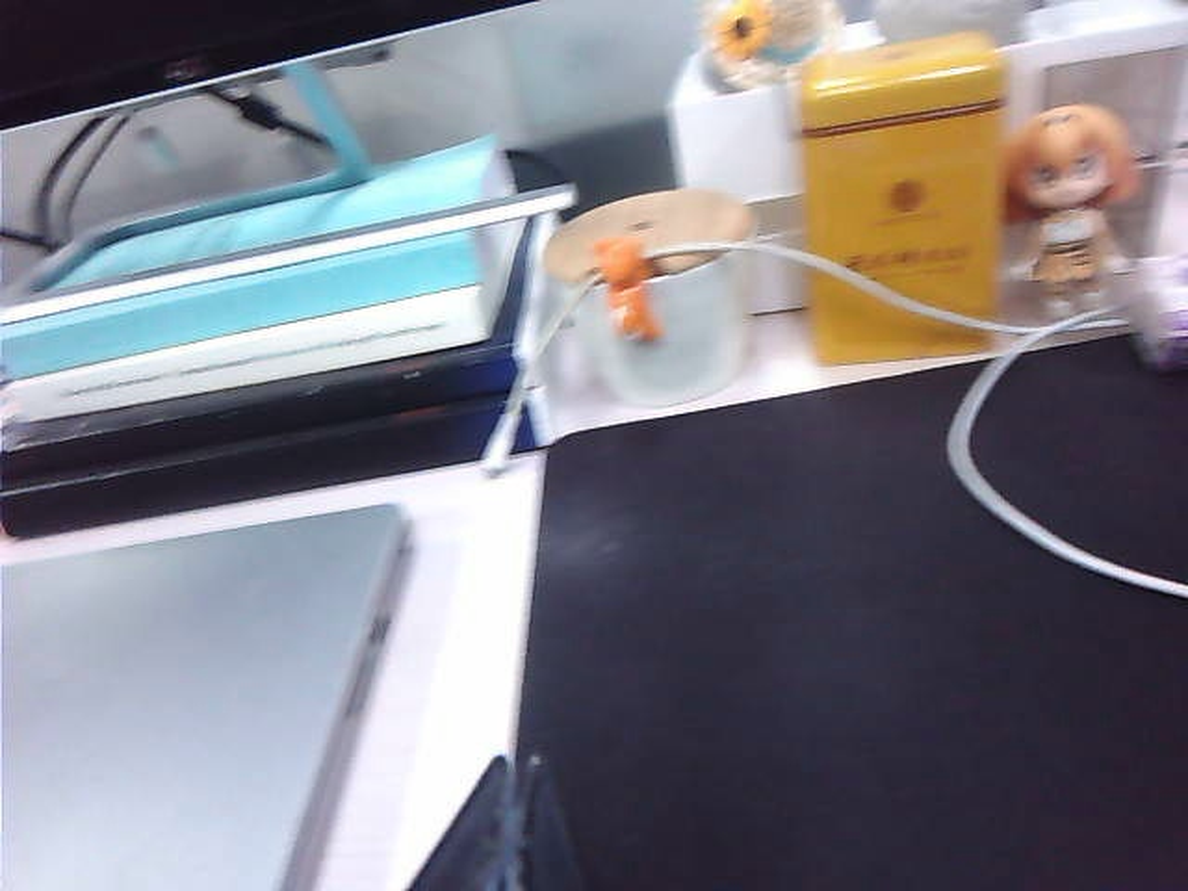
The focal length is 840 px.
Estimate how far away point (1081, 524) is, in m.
0.298
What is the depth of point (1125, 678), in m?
0.245
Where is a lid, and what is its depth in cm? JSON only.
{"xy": [951, 73], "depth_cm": 34.3}
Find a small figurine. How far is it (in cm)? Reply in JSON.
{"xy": [1070, 158], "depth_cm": 36.6}
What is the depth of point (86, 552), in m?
0.417
